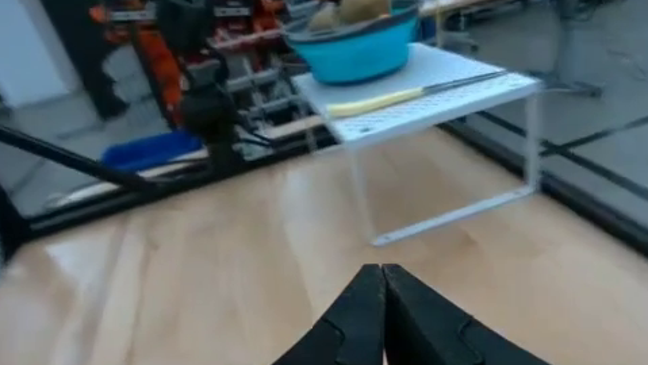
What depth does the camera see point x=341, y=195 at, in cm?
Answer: Maybe 62.3 cm.
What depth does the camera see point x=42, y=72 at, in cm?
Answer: Maybe 448.8 cm.
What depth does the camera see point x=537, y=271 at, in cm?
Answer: Maybe 40.7 cm.
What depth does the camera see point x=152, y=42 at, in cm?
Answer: Maybe 253.2 cm.
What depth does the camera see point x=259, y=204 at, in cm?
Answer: Maybe 65.5 cm.
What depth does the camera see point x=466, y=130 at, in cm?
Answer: Maybe 68.4 cm.
